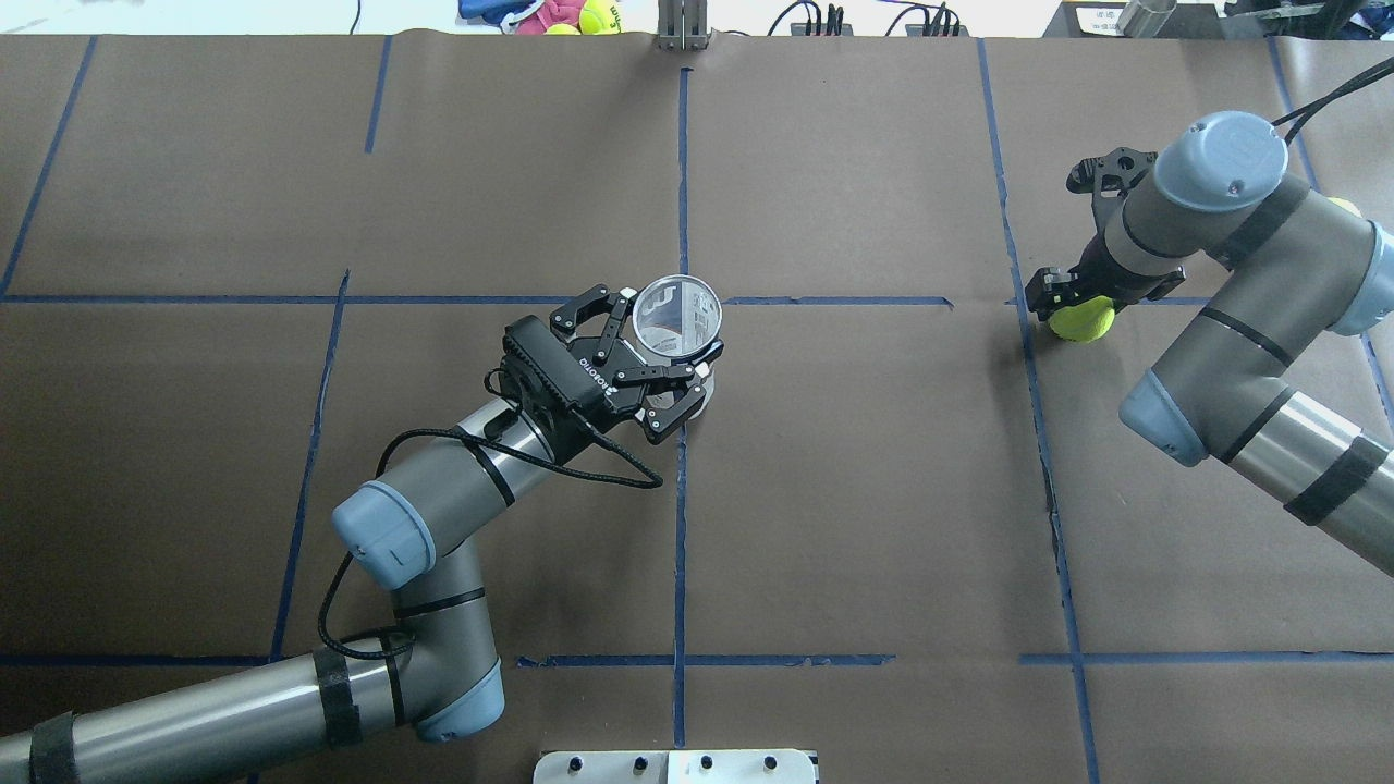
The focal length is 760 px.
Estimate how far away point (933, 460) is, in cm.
83.0
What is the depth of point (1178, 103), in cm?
100.2
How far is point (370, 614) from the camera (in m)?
0.767
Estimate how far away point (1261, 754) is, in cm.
73.3
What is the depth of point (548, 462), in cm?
58.6
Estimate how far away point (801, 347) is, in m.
0.876
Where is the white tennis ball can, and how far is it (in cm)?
(676, 316), 74.7 cm
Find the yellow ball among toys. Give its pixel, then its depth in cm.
(597, 17), 111.3 cm
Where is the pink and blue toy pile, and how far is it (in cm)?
(514, 17), 116.3 cm
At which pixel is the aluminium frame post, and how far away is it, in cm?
(681, 23), 99.0 cm
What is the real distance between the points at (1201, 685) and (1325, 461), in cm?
32.3
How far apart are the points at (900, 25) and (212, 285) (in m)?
1.007
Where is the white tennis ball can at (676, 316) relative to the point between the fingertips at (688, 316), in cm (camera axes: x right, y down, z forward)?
-1.3, -0.7, 6.9
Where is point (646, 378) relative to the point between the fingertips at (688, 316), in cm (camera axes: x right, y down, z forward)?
-3.4, 5.6, -5.2
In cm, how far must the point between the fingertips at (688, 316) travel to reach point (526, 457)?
19.8
